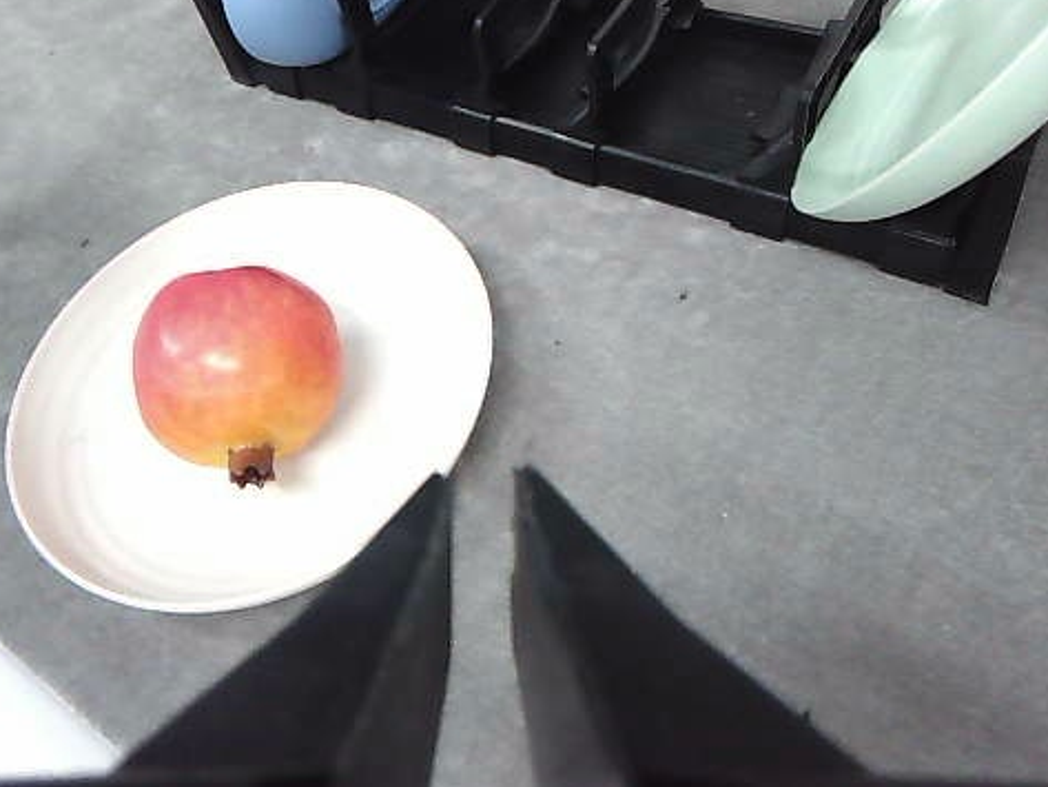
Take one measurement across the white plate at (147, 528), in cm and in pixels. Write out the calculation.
Physical size ≈ 20.4 cm
Edges: (55, 566), (440, 222)
Size in the image = √((440 - 55)² + (566 - 222)²) = 516 px
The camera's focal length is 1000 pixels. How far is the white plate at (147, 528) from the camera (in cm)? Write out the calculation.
Distance from the camera = focal length × physical size / size in the image = 1000 × 20.4 / 516 = 39.5 cm
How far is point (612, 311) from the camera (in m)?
0.422
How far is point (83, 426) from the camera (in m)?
0.422
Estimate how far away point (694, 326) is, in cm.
40.9
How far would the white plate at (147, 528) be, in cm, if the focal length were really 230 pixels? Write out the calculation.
Distance from the camera = focal length × physical size / size in the image = 230 × 20.4 / 516 = 9.1 cm
